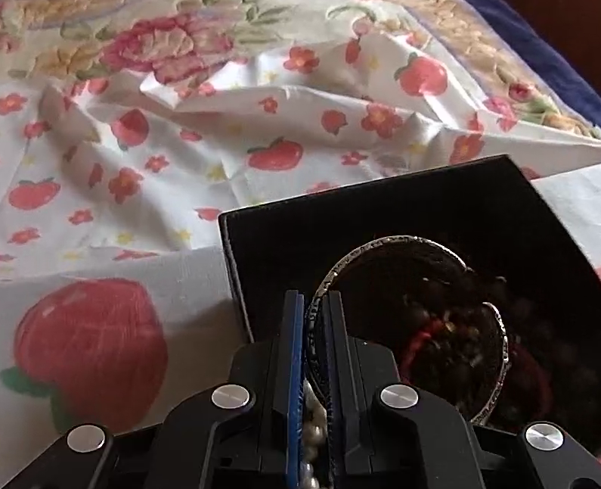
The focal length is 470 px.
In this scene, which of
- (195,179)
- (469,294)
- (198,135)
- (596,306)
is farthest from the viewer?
(198,135)

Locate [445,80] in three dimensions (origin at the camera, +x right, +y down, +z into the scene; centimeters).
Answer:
(20.6, -22.9, 60.7)

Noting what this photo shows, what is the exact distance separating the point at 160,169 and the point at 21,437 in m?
0.502

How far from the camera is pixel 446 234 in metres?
0.195

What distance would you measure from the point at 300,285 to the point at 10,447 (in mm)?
145

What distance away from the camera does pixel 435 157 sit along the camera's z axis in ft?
1.757

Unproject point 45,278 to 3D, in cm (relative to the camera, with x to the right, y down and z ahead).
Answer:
(-12.7, 2.0, 20.8)

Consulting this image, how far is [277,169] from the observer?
0.612m

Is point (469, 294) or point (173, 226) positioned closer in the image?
point (469, 294)

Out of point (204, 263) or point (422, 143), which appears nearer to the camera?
point (204, 263)

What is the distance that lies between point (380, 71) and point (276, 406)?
2.185 feet

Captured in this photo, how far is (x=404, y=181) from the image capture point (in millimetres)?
174

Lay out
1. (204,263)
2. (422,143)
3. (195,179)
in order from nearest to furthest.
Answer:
(204,263) < (422,143) < (195,179)

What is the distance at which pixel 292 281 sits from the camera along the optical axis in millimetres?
180

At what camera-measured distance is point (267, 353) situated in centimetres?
9.9

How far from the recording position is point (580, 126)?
0.720m

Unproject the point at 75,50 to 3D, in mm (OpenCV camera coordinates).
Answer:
(-478, -392, 831)

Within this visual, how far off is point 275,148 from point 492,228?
0.483 meters

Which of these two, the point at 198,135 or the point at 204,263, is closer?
the point at 204,263

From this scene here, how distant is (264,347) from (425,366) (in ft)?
0.291

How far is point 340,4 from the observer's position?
3.112 feet

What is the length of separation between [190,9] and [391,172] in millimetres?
682

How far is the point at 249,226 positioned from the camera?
166 mm
